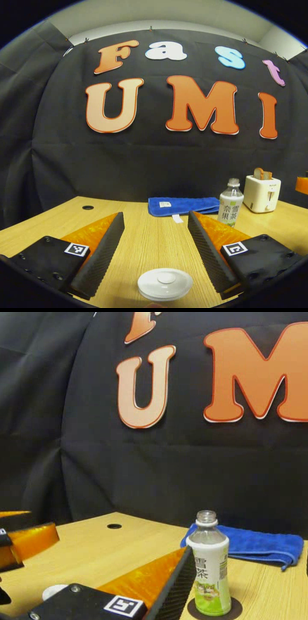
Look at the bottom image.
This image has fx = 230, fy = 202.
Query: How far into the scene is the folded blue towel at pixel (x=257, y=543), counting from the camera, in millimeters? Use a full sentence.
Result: Measured from the camera, the folded blue towel at pixel (x=257, y=543) is 461 millimeters away.
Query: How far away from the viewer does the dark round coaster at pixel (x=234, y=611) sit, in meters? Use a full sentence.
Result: The dark round coaster at pixel (x=234, y=611) has a depth from the camera of 0.279 meters.
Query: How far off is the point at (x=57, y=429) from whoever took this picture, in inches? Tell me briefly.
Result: The point at (x=57, y=429) sits 37.7 inches from the camera.
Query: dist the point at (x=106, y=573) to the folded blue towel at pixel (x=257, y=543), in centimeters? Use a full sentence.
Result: Taking depth into account, the point at (x=106, y=573) and the folded blue towel at pixel (x=257, y=543) are 35.9 centimeters apart.
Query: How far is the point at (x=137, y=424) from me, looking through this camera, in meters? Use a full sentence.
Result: Seen from the camera, the point at (x=137, y=424) lies at a depth of 0.719 meters.
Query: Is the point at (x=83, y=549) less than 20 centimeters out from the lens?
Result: Nope
